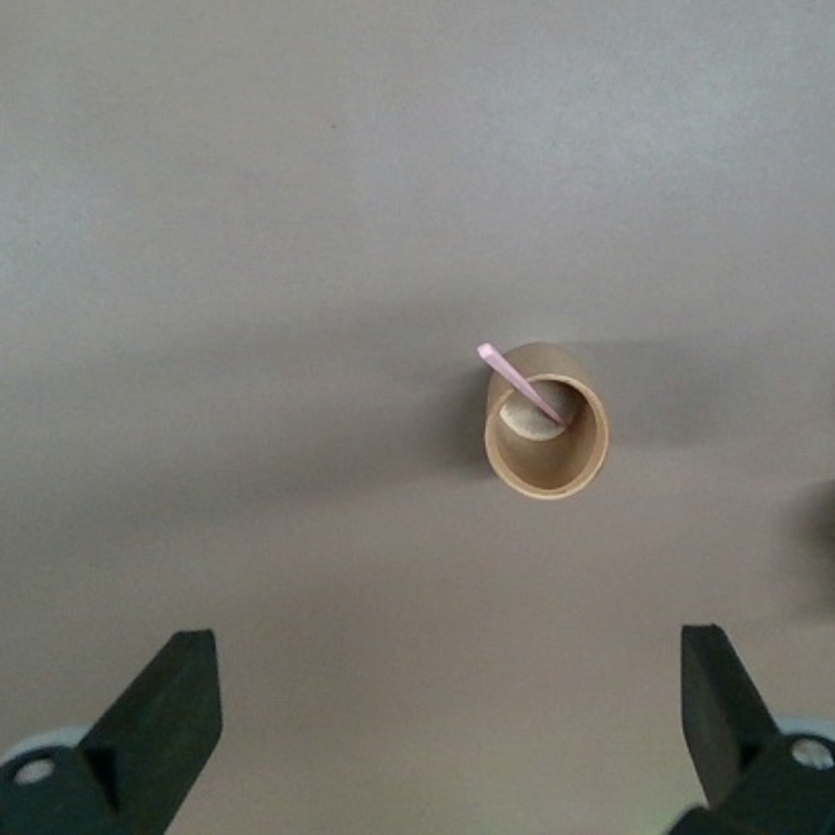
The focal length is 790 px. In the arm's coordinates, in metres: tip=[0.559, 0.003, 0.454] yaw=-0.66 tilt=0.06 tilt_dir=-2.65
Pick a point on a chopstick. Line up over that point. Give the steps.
Chopstick: pixel (521, 384)
Going straight down, the gripper lands at: (499, 327)
Offset right in the image: about 0.016 m
Offset up in the image: about -0.021 m
Image right, in the arm's axes = (cos(yaw), sin(yaw)) = (cos(-0.66), sin(-0.66)) = (0.790, -0.613)
Image up, in the arm's axes = (-sin(yaw), cos(yaw)) = (0.613, 0.790)
Move = offset right * image right + offset up * image up = 0.016 * (0.790, -0.613) + (-0.021) * (0.613, 0.790) = (0.000, -0.026) m
Goal = tip + move = (0.559, 0.003) + (0.000, -0.026) = (0.559, -0.023) m
Length of the move = sqrt(0.000^2 + (-0.026)^2) = 0.026 m
Lined up to begin with (within 0.02 m)? 0.026 >= 0.02, so no
